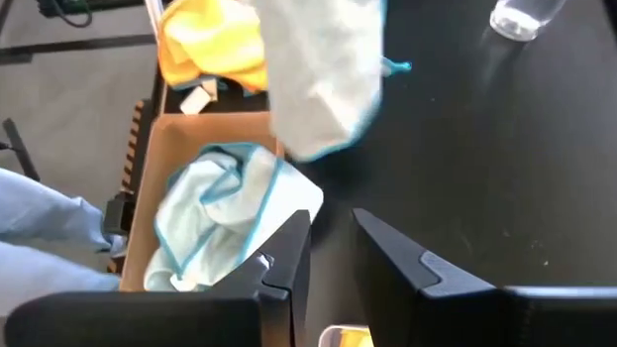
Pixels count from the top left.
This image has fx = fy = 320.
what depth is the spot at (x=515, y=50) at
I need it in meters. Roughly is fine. 0.49 m from the camera.
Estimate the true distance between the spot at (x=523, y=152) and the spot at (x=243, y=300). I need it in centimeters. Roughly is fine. Estimated: 51 cm.
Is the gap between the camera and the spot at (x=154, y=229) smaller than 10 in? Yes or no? No
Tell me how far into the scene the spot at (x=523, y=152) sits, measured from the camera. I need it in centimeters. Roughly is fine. Depth: 44 cm.
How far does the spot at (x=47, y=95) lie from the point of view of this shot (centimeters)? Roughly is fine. Looks like 175 cm.
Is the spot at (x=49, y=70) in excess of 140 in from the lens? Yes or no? No
